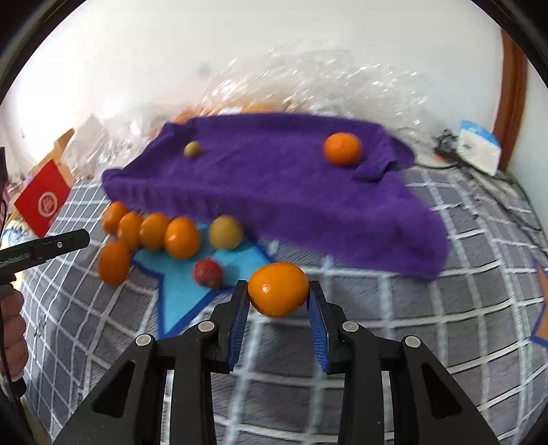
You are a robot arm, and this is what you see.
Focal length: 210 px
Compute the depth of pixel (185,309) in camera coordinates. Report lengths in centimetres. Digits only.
13.4

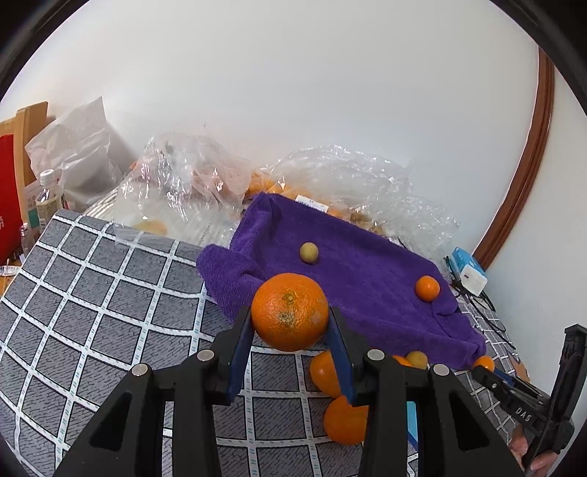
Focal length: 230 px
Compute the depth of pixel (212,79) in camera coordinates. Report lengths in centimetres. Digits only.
32.7

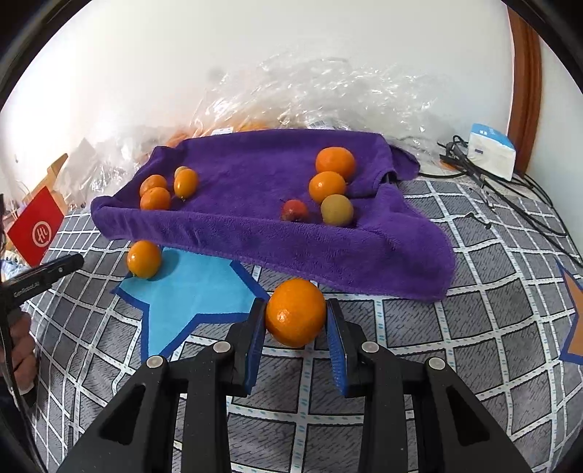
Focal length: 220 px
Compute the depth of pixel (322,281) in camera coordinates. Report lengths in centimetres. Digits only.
14.8

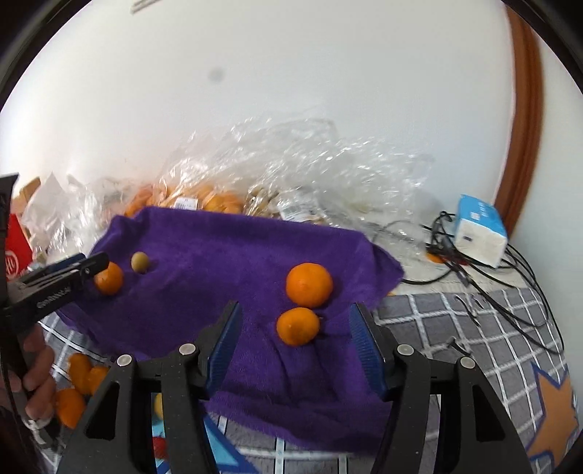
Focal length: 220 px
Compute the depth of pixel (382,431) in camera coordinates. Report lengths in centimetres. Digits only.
9.3

